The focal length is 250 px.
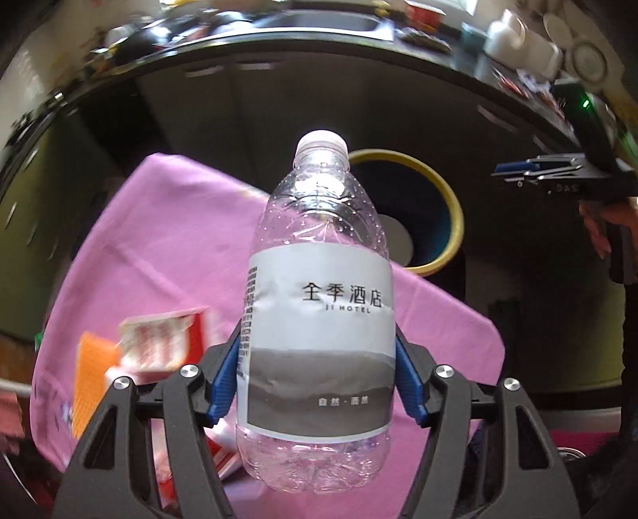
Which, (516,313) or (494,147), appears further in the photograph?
(516,313)

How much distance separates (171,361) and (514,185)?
370 millimetres

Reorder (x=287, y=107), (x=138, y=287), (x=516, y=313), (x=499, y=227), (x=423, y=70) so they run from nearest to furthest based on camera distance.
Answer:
(x=138, y=287)
(x=423, y=70)
(x=287, y=107)
(x=499, y=227)
(x=516, y=313)

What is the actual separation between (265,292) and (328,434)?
52mm

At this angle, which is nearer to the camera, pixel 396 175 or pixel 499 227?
pixel 396 175

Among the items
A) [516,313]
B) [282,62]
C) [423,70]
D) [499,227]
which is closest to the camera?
[423,70]

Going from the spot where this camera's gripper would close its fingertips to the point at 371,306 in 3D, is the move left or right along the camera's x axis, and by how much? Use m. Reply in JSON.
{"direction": "right", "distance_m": 0.019}

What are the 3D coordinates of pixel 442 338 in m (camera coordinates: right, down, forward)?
(0.131, 0.078, 0.221)

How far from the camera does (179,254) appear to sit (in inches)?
10.05

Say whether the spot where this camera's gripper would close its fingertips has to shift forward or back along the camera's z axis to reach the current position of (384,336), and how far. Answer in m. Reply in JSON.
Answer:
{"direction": "back", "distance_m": 0.048}

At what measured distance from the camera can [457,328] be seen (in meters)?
0.225

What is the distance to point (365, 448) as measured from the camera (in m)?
0.065

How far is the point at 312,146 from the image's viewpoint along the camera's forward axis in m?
0.128

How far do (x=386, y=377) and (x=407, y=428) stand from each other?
17.4 cm

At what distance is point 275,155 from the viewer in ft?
2.520

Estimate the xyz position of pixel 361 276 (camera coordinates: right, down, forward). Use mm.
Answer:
(15, 5, 83)

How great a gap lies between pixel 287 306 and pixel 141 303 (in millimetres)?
251

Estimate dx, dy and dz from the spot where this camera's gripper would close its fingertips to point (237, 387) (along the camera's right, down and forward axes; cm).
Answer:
(-3.1, 1.4, -4.7)

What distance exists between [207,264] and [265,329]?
20.2 centimetres

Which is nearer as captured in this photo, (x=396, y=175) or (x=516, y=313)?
(x=396, y=175)

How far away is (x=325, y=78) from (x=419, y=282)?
0.518 m

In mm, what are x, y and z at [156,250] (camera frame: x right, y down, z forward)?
(-198, -16, 257)

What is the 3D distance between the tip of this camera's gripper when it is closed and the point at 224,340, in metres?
0.134

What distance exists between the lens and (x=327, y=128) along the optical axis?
615 mm

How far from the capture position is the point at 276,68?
1.509 ft

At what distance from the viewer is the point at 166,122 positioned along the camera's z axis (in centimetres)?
68.3

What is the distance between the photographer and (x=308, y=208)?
0.322 ft
